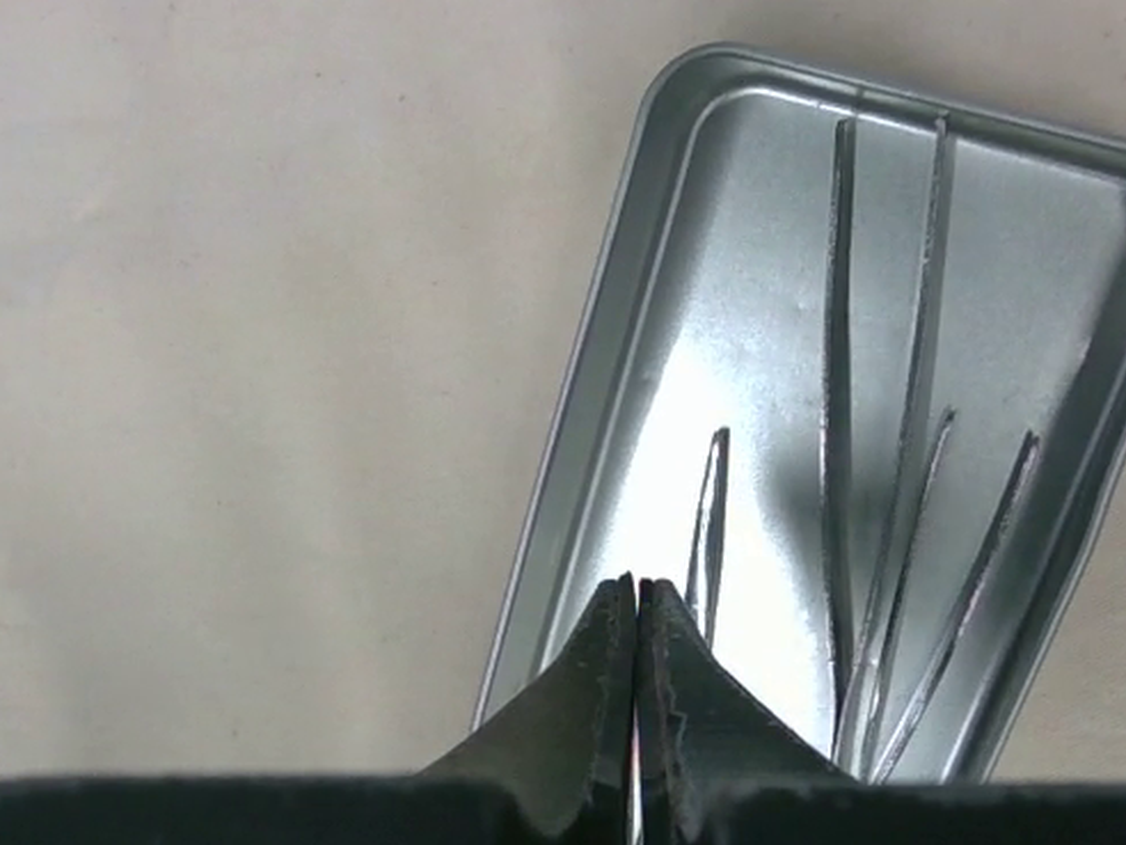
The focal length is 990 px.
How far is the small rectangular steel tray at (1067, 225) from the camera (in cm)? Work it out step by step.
Real size ≈ 10.1 cm
Opposite edges: (572, 365), (1098, 512)
Apparent size = √((1098 − 572)² + (512 − 365)²) = 546 px
Depth = focal length × real size / apparent size = 990 × 10.1 / 546 = 18.3 cm
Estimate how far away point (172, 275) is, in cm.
22.4
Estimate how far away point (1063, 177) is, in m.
0.17
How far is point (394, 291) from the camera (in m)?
0.21
